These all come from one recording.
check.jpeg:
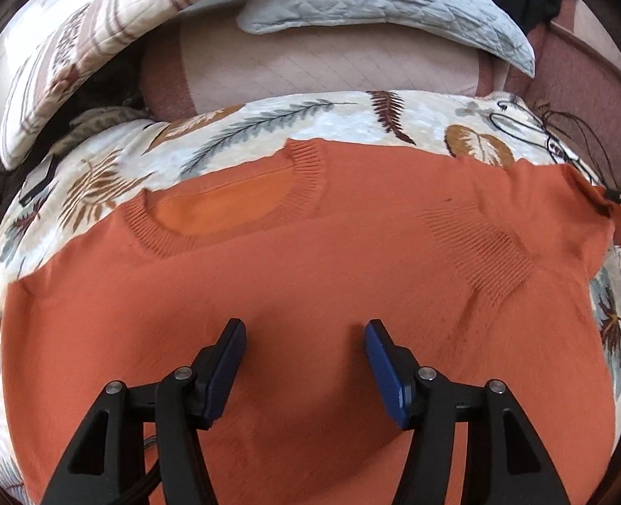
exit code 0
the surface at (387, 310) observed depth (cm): 13.0
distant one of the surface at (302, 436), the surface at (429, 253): surface at (429, 253)
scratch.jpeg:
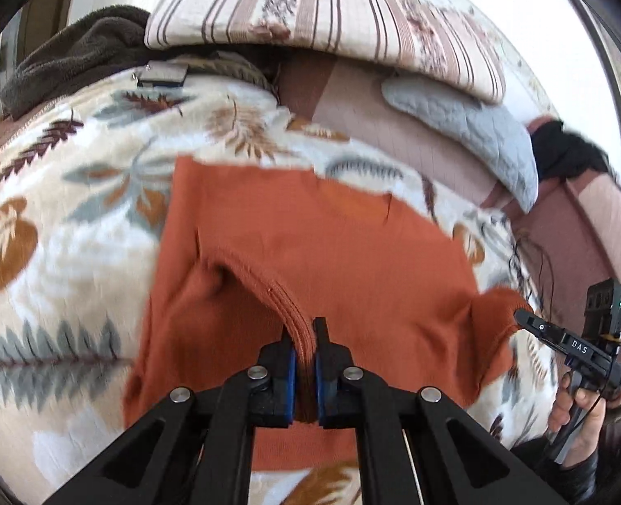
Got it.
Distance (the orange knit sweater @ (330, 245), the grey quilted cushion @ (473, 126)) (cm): 49.4
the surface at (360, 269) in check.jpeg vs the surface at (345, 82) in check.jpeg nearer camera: surface at (360, 269) in check.jpeg
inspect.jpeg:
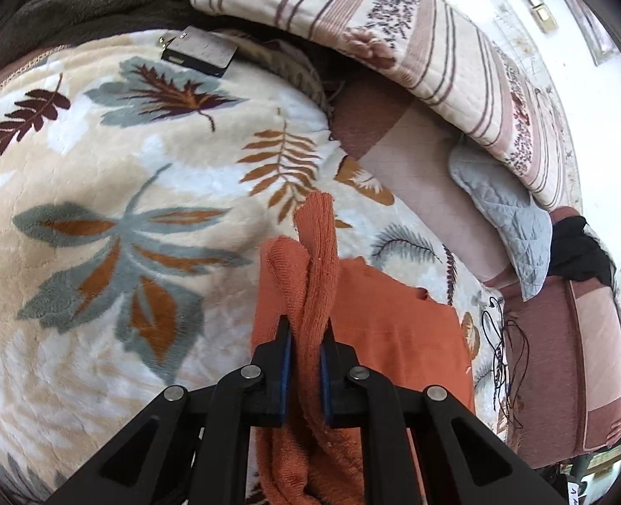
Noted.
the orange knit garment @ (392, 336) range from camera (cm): 25.6
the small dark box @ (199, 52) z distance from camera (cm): 21.2
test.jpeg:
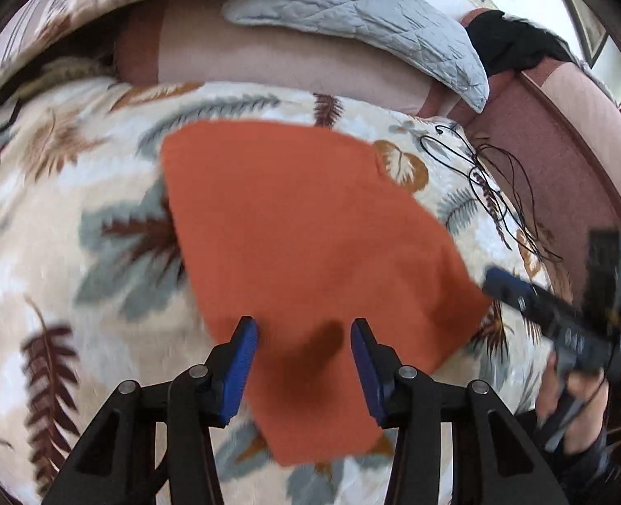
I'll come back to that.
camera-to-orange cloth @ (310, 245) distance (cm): 17.8
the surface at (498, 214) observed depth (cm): 44.3
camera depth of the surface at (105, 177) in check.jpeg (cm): 22.5
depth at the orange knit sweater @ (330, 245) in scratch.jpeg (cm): 26.6
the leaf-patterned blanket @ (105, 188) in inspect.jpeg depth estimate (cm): 13.0
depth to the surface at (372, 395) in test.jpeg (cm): 7.5
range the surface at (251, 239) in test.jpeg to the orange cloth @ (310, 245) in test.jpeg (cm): 4.1
